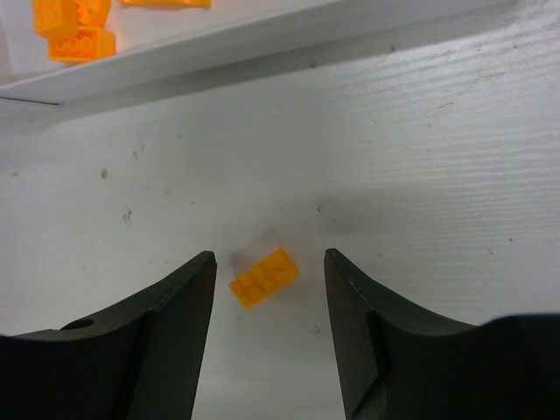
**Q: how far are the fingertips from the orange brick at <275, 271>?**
18 millimetres

